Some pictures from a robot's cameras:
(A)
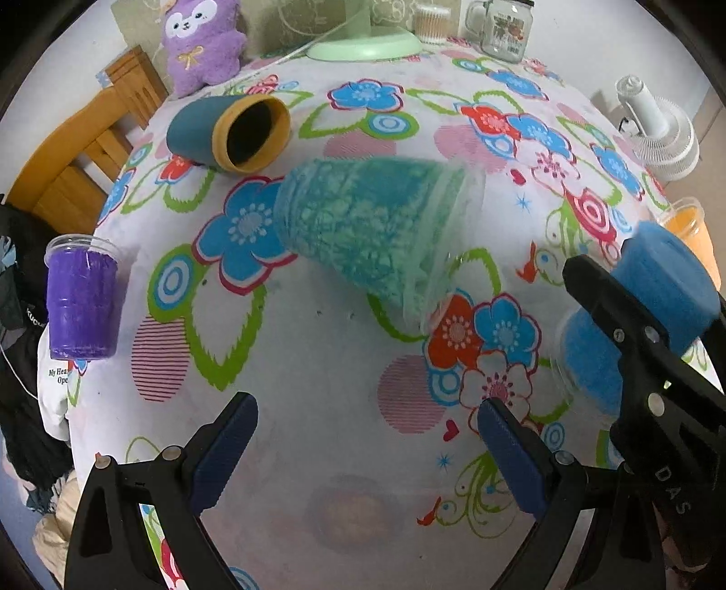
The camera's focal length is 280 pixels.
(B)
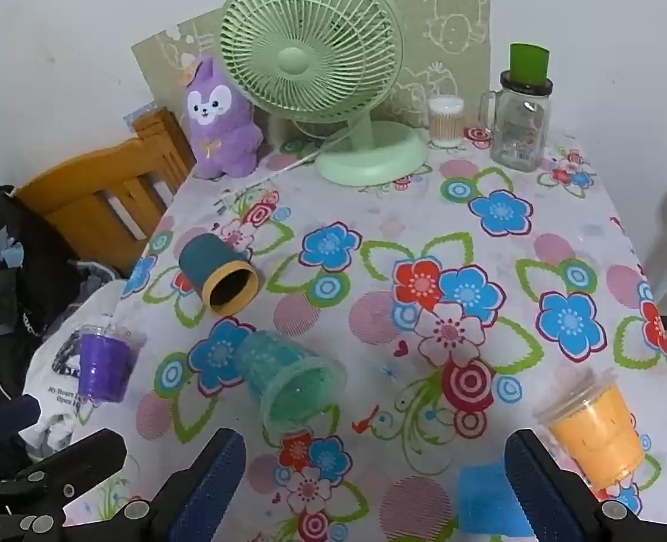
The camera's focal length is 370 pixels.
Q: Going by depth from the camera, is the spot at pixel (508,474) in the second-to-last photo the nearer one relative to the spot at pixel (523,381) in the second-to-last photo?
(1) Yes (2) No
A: 1
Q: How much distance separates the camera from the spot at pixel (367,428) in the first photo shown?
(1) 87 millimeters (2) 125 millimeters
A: 2
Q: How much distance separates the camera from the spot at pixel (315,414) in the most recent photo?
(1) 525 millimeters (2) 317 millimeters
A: 2
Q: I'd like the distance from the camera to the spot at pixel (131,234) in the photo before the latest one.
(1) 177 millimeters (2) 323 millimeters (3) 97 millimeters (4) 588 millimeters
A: 1
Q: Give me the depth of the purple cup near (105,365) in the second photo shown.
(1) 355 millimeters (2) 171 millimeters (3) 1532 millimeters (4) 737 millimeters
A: 1
